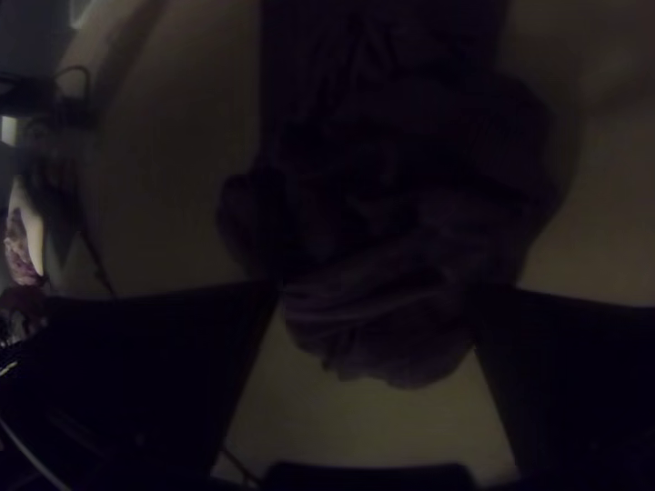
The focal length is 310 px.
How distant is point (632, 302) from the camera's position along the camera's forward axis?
168mm

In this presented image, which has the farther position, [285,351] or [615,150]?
[285,351]

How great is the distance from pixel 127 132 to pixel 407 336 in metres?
0.361

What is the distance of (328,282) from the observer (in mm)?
177

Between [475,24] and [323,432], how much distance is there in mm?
390

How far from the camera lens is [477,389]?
225 millimetres

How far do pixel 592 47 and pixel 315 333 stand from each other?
0.311 meters

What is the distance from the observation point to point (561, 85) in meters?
0.161

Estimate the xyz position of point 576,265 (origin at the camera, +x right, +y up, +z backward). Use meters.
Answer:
(0.187, -0.021, -0.183)

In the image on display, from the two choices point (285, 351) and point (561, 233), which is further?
point (285, 351)

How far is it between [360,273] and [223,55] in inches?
9.27

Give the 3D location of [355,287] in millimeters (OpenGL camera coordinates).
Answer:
(15, -24, -175)

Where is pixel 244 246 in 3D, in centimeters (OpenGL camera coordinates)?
(-5.7, -0.2, -20.8)

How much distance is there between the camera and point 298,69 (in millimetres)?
220

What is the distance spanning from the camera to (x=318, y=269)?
0.589 feet

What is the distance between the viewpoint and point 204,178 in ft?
0.881

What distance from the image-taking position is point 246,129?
247mm

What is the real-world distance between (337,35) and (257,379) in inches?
12.51

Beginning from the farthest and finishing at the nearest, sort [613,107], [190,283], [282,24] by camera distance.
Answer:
[190,283], [282,24], [613,107]

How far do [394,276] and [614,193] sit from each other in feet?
0.623

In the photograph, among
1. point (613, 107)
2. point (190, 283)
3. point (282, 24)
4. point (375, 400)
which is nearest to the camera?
point (613, 107)

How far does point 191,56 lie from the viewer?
0.836ft

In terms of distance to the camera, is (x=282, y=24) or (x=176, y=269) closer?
(x=282, y=24)
